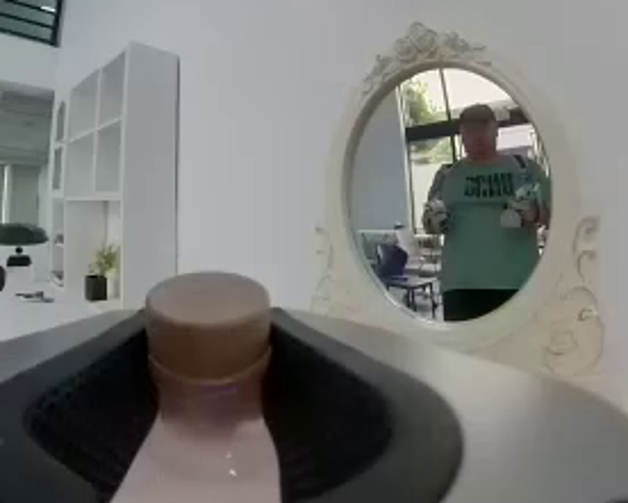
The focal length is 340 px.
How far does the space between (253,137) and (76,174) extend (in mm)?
1023

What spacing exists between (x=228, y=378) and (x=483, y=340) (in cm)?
75.8

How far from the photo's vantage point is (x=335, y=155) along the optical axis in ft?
2.861

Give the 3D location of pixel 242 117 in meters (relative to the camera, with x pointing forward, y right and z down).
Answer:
(1.057, -0.223, -0.436)

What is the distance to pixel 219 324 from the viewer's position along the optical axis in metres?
0.092

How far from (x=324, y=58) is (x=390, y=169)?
35.7 cm

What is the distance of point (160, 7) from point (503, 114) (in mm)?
1580

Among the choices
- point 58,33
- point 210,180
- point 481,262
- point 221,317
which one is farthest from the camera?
point 58,33

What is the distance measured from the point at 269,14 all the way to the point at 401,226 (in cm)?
77.3

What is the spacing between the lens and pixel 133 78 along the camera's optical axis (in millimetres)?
1076

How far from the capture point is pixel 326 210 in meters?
0.906

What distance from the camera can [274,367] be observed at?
110 millimetres

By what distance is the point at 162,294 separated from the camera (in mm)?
97

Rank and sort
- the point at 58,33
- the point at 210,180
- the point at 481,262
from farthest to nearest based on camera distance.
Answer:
the point at 58,33 → the point at 210,180 → the point at 481,262

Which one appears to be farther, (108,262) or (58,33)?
(58,33)

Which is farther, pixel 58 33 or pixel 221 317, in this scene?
pixel 58 33

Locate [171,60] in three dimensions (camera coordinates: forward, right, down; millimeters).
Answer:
(1219, -580, -803)

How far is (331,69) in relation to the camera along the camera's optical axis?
0.860 metres

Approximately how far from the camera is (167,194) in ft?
4.190

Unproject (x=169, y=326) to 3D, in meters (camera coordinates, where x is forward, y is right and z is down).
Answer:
(0.090, -0.038, 0.022)

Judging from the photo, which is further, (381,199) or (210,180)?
(210,180)

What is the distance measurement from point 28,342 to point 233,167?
109.2 cm

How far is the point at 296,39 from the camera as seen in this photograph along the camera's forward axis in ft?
2.954
